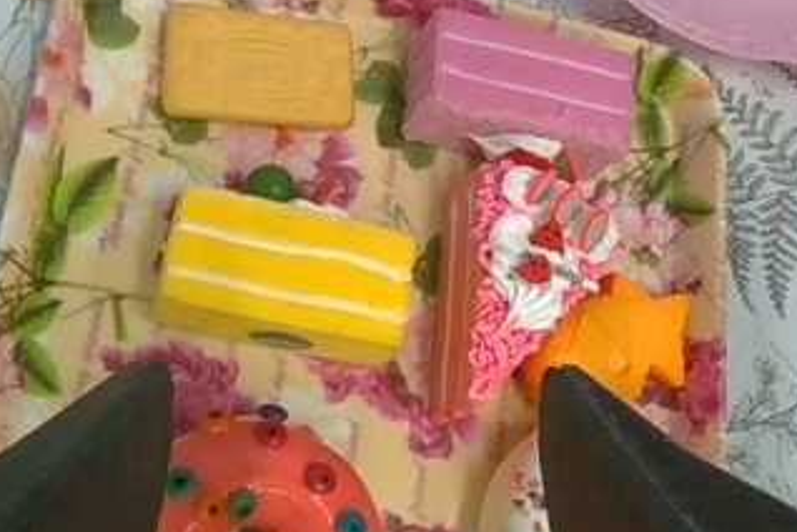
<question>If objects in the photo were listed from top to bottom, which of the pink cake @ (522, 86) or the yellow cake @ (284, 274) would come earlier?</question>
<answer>the pink cake</answer>
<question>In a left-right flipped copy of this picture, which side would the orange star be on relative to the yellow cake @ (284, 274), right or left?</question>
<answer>left</answer>
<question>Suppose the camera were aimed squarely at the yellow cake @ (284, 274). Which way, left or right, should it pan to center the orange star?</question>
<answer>right</answer>
